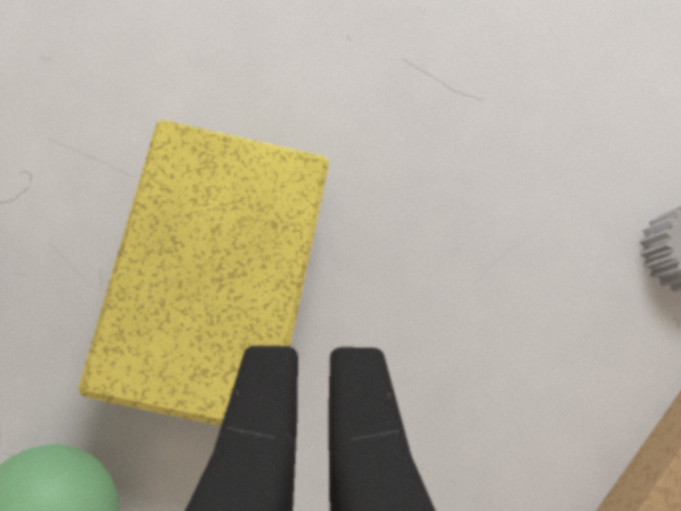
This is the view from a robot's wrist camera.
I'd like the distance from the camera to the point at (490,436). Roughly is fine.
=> approximately 243mm
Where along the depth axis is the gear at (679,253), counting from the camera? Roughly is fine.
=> approximately 248mm
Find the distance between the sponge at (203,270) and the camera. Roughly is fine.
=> approximately 206mm
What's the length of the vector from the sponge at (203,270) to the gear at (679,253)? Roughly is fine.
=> approximately 172mm
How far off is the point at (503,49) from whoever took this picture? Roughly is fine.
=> approximately 277mm
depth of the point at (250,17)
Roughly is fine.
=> approximately 265mm
